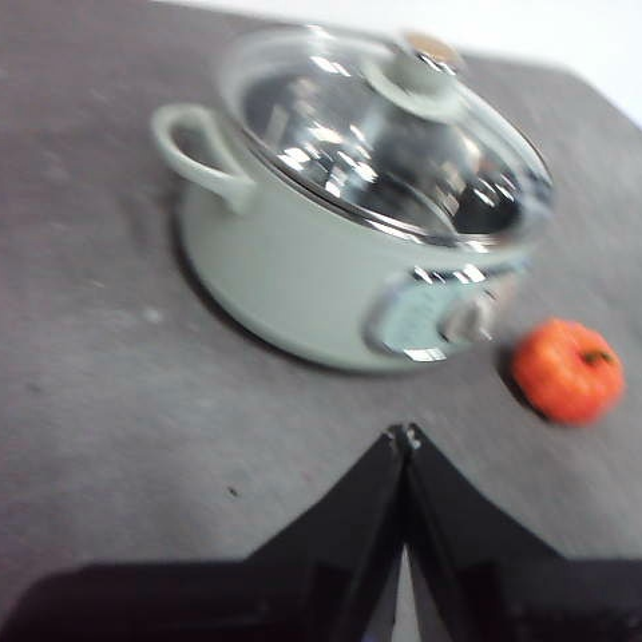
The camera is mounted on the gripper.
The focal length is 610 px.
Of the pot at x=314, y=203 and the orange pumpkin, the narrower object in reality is the orange pumpkin.
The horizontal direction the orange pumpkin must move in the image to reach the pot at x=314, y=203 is left.
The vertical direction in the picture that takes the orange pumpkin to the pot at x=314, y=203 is up.
